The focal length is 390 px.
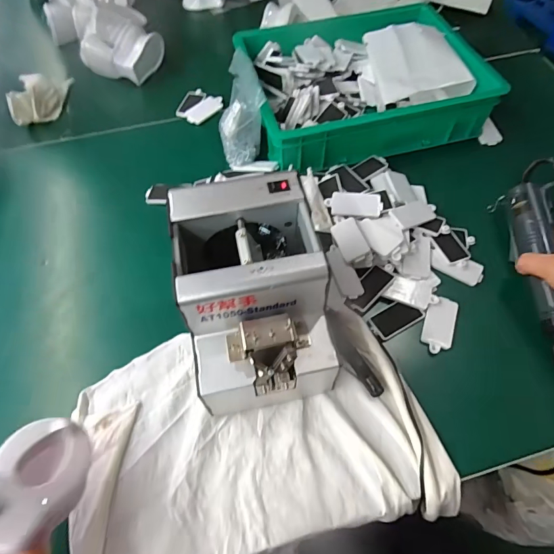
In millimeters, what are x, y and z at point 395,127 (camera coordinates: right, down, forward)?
(162, -204, 537)

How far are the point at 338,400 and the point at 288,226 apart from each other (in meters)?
0.183

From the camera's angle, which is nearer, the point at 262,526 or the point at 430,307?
the point at 262,526

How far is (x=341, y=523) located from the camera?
34.7cm

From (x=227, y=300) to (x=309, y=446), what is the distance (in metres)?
0.171

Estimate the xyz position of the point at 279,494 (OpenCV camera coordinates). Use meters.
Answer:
(0.002, 0.200, 0.360)

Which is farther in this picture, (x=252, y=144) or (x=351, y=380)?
(x=252, y=144)

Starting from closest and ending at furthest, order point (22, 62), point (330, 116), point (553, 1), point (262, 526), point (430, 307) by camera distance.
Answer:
point (262, 526) < point (430, 307) < point (330, 116) < point (22, 62) < point (553, 1)

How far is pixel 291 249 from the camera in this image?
1.351 feet

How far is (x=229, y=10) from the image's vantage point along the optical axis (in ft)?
2.716

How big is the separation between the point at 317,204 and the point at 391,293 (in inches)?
5.84

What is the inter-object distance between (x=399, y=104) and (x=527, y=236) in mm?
285

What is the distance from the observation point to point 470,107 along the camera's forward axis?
0.546 meters

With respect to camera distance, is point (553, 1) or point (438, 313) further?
point (553, 1)

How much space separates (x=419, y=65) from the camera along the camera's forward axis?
590 millimetres

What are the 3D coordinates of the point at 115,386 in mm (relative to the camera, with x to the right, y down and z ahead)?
(-170, 115, 412)

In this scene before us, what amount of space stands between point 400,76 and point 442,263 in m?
0.312

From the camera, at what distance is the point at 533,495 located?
2.545 feet

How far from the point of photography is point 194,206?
357 millimetres

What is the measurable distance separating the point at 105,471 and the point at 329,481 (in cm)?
20.9

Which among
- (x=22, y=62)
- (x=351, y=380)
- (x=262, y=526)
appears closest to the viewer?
(x=262, y=526)

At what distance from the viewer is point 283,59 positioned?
616 millimetres

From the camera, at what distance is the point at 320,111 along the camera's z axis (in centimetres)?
57.9
